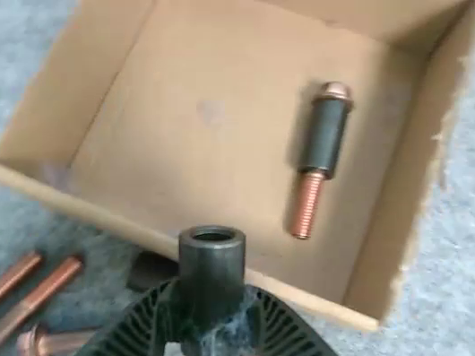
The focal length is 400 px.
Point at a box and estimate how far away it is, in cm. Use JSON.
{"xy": [158, 125], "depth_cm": 20.8}
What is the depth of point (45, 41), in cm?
22.2
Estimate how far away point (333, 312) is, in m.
0.136
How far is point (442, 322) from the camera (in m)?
0.184
